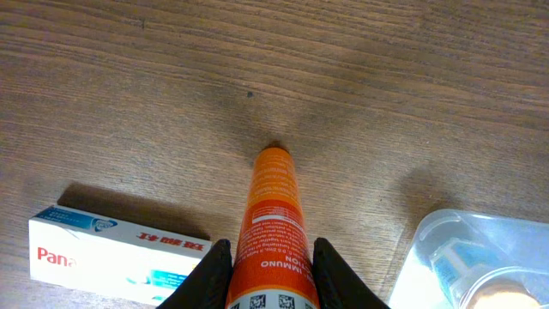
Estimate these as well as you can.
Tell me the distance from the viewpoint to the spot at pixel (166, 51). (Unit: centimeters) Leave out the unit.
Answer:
17.1
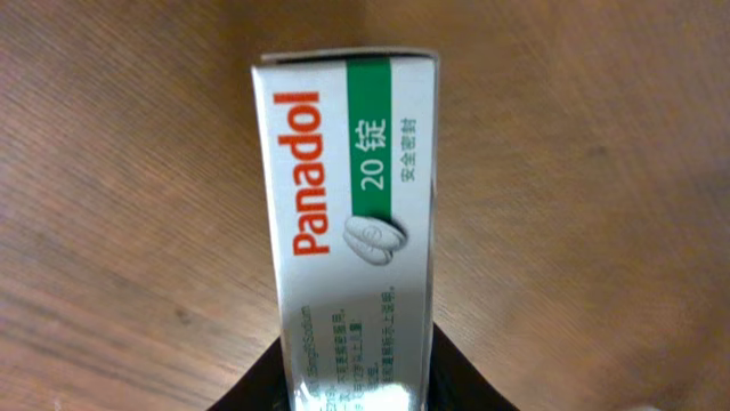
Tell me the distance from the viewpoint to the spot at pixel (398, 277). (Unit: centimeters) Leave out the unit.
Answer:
6.3
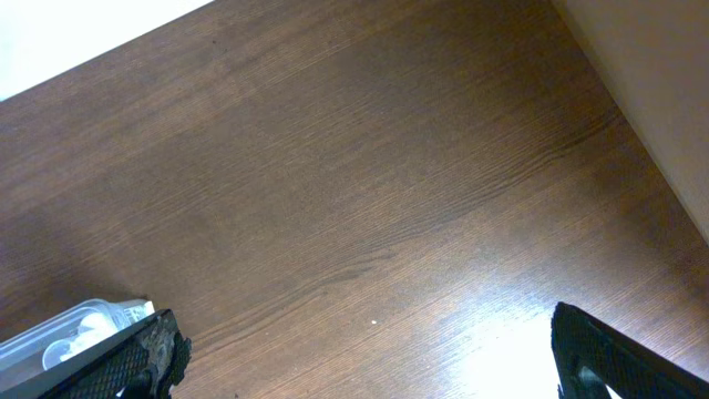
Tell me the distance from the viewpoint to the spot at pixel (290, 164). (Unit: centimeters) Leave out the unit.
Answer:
46.8
